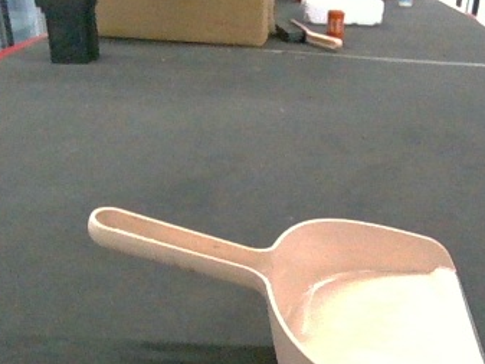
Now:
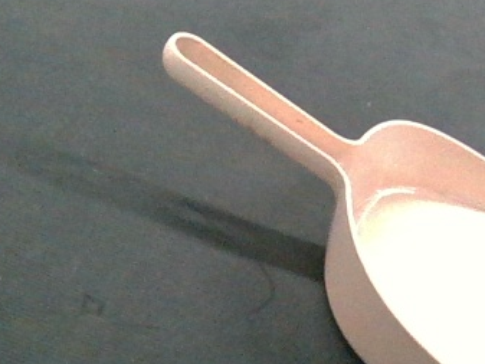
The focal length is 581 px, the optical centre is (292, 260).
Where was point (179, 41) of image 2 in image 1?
[98, 214]
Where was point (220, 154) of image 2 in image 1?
[168, 298]
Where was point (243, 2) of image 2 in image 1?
[165, 171]
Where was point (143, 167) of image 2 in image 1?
[102, 328]
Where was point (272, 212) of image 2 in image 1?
[223, 331]
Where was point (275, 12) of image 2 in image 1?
[194, 170]
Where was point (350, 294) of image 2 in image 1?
out of view
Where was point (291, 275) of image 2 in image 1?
out of view
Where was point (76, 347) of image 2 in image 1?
out of view
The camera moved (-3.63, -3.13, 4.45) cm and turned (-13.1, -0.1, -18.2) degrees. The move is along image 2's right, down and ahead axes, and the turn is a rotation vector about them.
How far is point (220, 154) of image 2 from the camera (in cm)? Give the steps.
In image 1: (168, 298)
Lens distortion: small
Without the rotation = (168, 298) rotated by (13.1, 0.1, 18.2) degrees = (182, 125)
Disparity in x = 182 - 220 = -38 px
Pixels from centre = 182 - 292 = -110 px
Depth = (focal length * move right - pixels from centre * move ahead) / disparity = (581 * (-3.63) - (-110) * 4.45) / (-38) = (-2109.03 - (-489.5)) / (-38) = -1619.53 / (-38) = 42.6 cm
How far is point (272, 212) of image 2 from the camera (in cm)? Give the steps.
In image 1: (223, 331)
Lens distortion: small
Without the rotation = (223, 331) rotated by (13.1, 0.1, 18.2) degrees = (226, 175)
Disparity in x = 226 - 272 = -46 px
Pixels from centre = 226 - 292 = -66 px
Depth = (focal length * move right - pixels from centre * move ahead) / disparity = (581 * (-3.63) - (-66) * 4.45) / (-46) = (-2109.03 - (-293.7)) / (-46) = -1815.33 / (-46) = 39.5 cm
